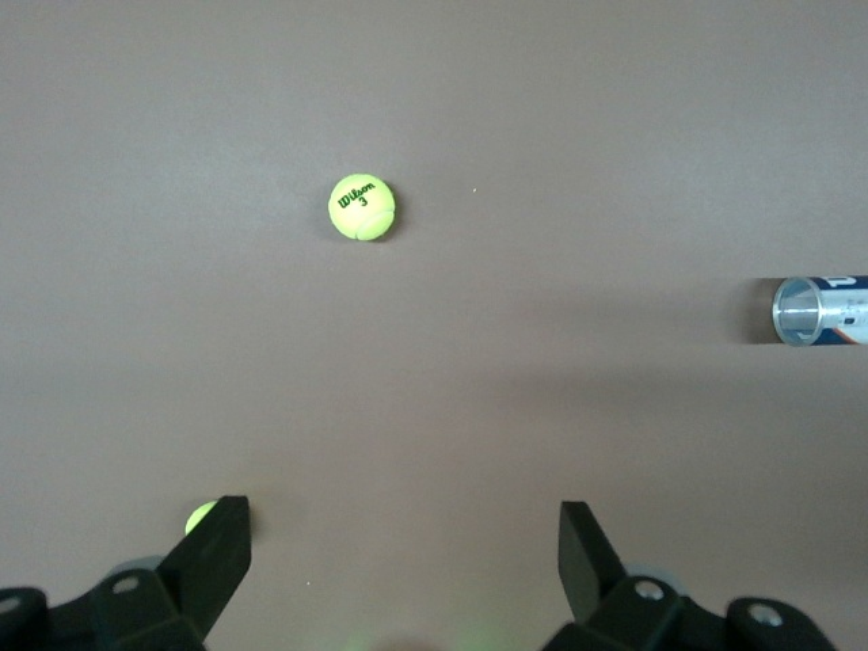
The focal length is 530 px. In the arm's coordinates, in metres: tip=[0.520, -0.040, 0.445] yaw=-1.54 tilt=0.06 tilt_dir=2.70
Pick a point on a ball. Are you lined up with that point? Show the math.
Ball: at (362, 202)
Where the gripper would land: (439, 332)
Gap right in the picture ~ -0.072 m
Gap up in the picture ~ 0.141 m
Picture right, in the arm's axes = (cos(yaw), sin(yaw)) = (cos(-1.54), sin(-1.54)) = (0.031, -1.000)
Picture up, in the arm's axes = (-sin(yaw), cos(yaw)) = (1.000, 0.031)
Move = gap right * picture right + gap up * picture up = -0.072 * (0.031, -1.000) + 0.141 * (1.000, 0.031) = (0.139, 0.076) m
New position = tip + move = (0.520, -0.040) + (0.139, 0.076) = (0.659, 0.036) m
Length of the move = sqrt(0.139**2 + 0.076**2) = 0.158 m
Lined up (within 0.02 m)? 0.158 >= 0.02, so no
